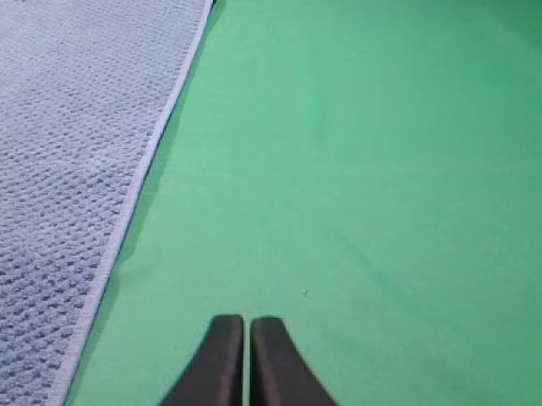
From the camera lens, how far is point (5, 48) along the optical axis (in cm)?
61.1

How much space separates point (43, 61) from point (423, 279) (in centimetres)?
36.7

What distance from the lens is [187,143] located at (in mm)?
482

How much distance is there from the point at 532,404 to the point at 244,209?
0.184 metres

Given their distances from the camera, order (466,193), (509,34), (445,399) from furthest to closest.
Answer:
1. (509,34)
2. (466,193)
3. (445,399)

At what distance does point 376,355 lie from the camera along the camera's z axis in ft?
1.083

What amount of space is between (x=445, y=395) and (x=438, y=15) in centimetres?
42.0

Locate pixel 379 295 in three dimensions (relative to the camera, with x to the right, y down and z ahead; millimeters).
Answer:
(53, 45, 363)

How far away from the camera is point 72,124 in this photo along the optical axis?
50.3 centimetres

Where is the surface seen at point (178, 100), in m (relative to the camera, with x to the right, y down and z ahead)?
(-0.067, -0.073, 0.531)

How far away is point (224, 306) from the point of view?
357mm

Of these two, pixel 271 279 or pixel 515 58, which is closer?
pixel 271 279

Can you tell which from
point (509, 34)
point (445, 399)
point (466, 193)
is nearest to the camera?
point (445, 399)

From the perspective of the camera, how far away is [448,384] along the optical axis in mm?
317

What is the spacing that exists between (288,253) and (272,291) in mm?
31

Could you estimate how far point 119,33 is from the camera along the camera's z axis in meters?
0.633

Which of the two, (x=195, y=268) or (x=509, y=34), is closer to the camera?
(x=195, y=268)

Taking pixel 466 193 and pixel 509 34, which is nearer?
pixel 466 193

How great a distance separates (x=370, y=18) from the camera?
2.122 feet

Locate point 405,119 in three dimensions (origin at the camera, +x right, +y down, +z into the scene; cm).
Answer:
(8.9, -5.6, 50.4)

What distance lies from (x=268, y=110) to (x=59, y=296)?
216mm

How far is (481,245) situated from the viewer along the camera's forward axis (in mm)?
394

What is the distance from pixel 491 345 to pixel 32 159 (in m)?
0.294
